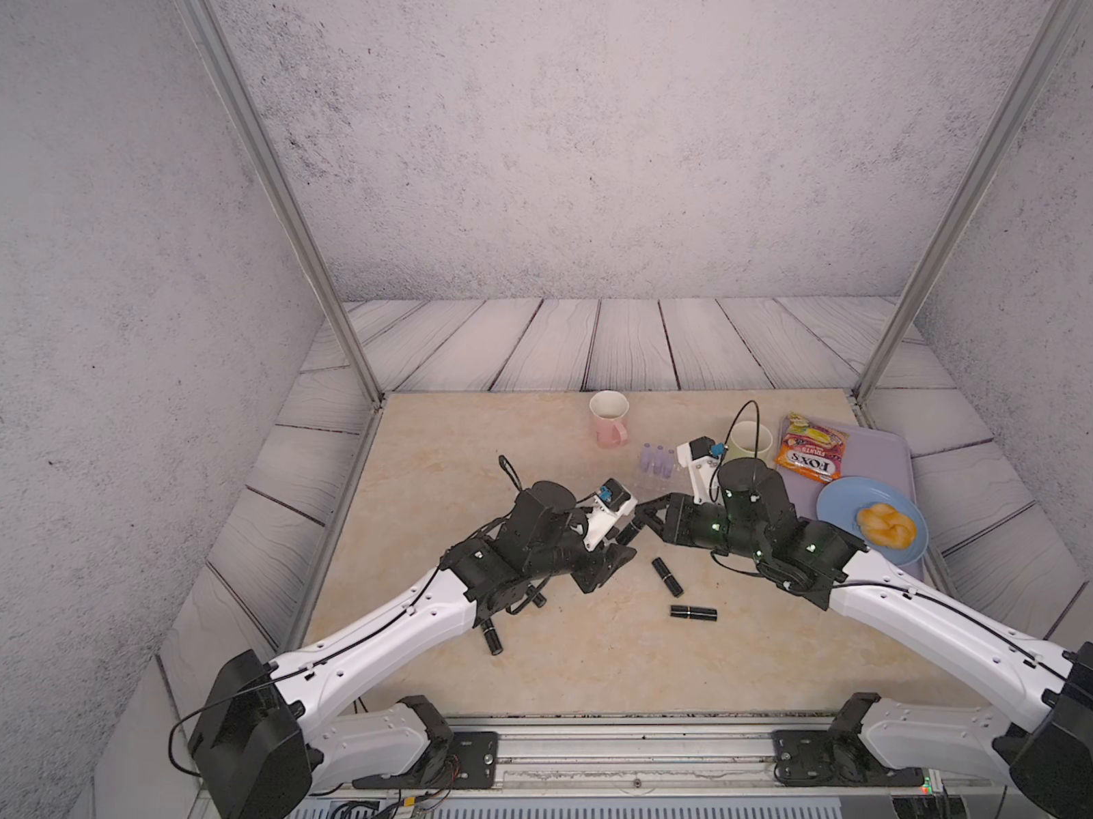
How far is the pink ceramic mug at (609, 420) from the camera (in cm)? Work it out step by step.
Edge pixels: (609, 390), (609, 450)
Real size ≈ 12.7 cm
Size in pixels = 450 - 390 = 60 px
Focal length ≈ 520 px
Distance = focal length * real size / size in pixels = 520 * 12.7 / 60 = 110.1 cm
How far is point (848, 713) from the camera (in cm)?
67.4
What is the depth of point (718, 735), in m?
0.78
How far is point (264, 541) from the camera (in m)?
0.86
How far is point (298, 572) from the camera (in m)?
0.96
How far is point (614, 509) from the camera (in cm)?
65.7
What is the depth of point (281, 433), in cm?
89.5
